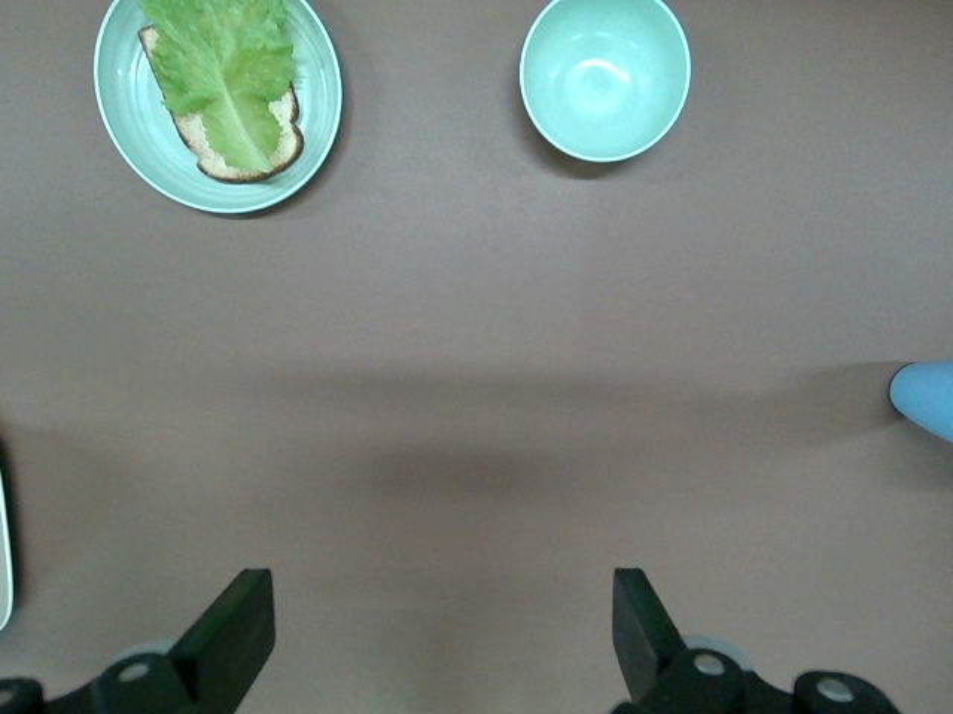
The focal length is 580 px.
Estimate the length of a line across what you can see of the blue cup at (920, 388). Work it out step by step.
True size ~ 6.3 cm
Edge pixels: (920, 362), (920, 427)
Size in pixels = 427 - 362 = 65 px
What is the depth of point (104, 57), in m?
0.474
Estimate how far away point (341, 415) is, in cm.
55.5
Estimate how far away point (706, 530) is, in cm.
58.9
